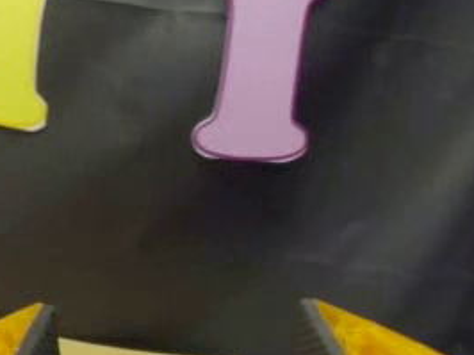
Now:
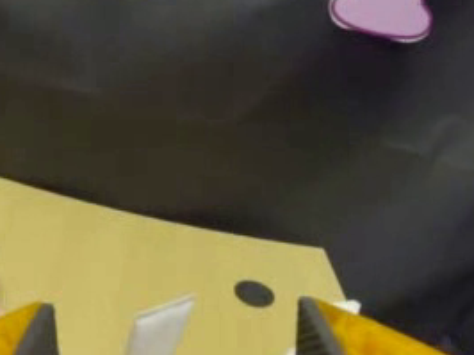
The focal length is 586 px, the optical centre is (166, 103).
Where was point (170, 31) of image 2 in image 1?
[54, 175]
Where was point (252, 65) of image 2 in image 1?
[140, 197]
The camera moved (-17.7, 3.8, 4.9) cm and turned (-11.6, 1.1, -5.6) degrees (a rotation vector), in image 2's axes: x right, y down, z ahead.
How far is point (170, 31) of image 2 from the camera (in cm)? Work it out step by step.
In image 1: (54, 175)
Lens distortion: too large to triangulate
Depth by eye ~ 77.8 cm
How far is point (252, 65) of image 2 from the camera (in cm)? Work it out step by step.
In image 1: (140, 197)
Lens distortion: too large to triangulate
Depth by eye ~ 79.5 cm
